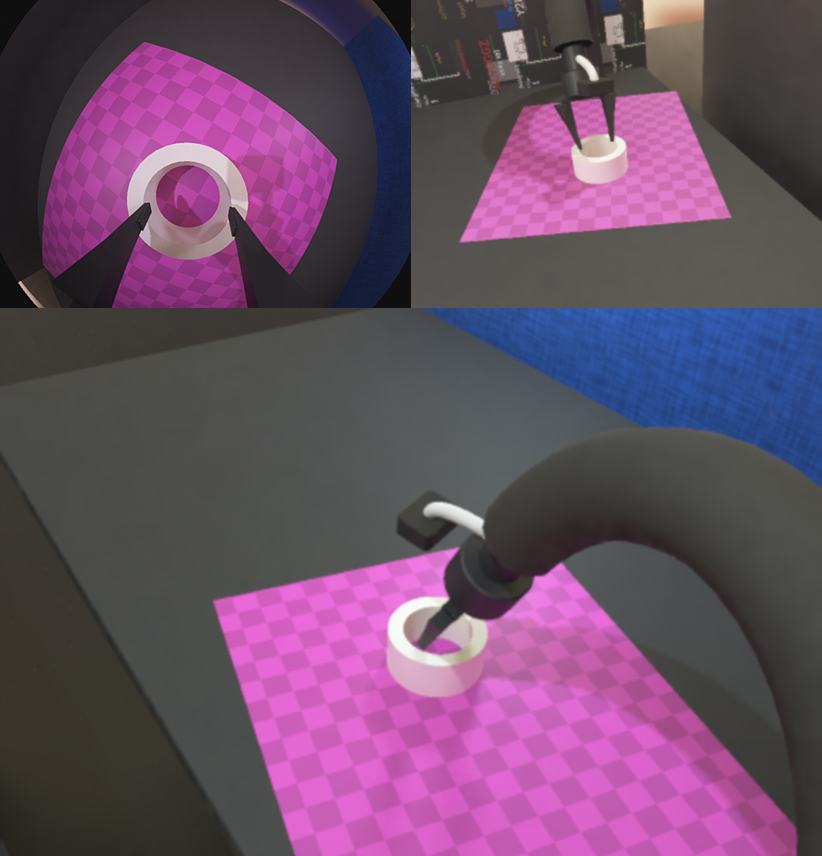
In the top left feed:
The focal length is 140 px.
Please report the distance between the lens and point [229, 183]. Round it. 0.12 m.
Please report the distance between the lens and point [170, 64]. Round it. 0.18 m.
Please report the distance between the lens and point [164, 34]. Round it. 0.19 m.
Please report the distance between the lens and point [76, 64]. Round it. 0.27 m.
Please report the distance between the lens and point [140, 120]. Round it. 0.17 m.
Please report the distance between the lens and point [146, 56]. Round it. 0.18 m.
